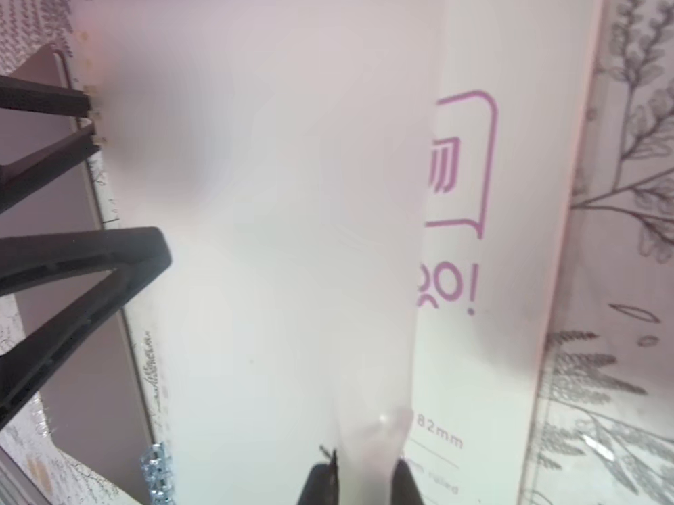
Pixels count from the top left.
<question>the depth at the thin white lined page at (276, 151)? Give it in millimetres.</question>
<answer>154mm</answer>
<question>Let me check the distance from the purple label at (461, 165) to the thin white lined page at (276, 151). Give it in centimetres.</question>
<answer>6.7cm</answer>
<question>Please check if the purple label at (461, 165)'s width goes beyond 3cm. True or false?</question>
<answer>false</answer>
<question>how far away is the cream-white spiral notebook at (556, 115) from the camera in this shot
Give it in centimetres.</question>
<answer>10.0cm</answer>
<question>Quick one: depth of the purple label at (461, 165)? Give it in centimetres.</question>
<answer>11.5cm</answer>
